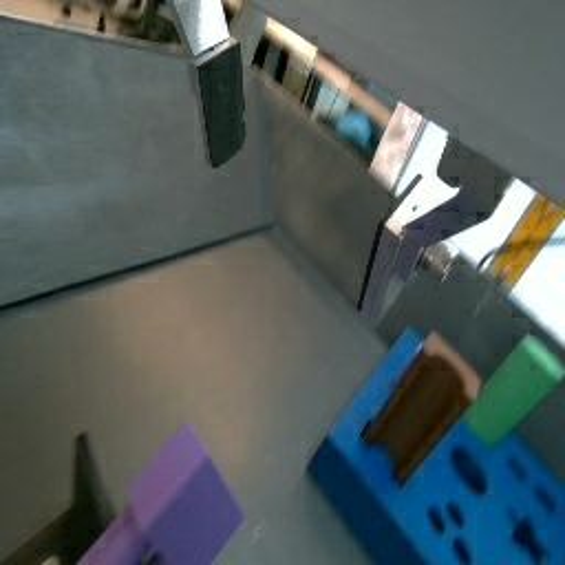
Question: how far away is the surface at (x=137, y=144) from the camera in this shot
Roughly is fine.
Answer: Around 17 inches.

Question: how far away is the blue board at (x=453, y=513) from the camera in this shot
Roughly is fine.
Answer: Around 13 inches.

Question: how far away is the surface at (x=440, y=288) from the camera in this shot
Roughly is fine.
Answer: Around 19 inches.

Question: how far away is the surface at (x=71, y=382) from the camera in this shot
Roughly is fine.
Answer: Around 12 inches.

